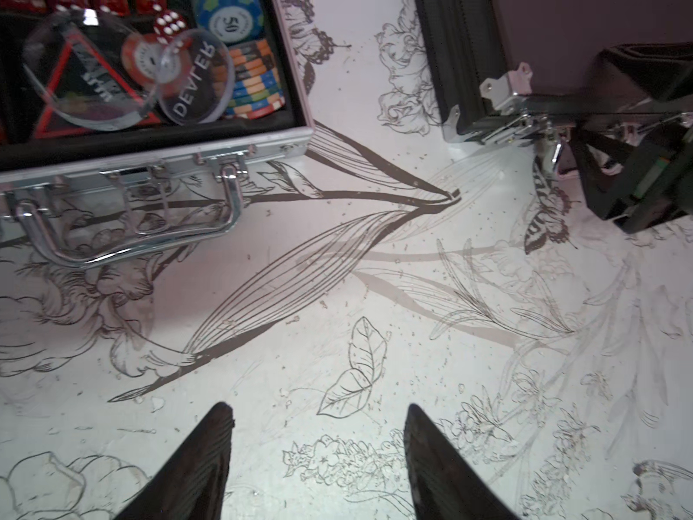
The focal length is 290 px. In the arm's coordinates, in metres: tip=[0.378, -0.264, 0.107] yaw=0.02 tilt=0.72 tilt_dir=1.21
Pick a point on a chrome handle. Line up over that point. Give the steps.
Chrome handle: at (144, 244)
Spot straight below the gripper: (273, 369)
Gap right in the picture ≈ -0.076 m
Gap up in the picture ≈ 0.068 m
Picture right, in the arm's axes = (cos(yaw), sin(yaw)) = (cos(0.02), sin(0.02)) = (1.000, 0.020)
Picture up, in the arm's axes = (-sin(yaw), cos(yaw)) = (-0.020, 1.000)
Move = gap right × picture right + gap up × picture up = -0.076 × (1.000, 0.020) + 0.068 × (-0.020, 1.000) = (-0.077, 0.066) m
Target = tip + move = (0.378, -0.264) + (-0.077, 0.066) = (0.301, -0.198) m
Distance to move = √((-0.077)² + 0.066²) = 0.101 m
Lined up before moving (within 0.02 m)? 0.101 ≥ 0.02, so no
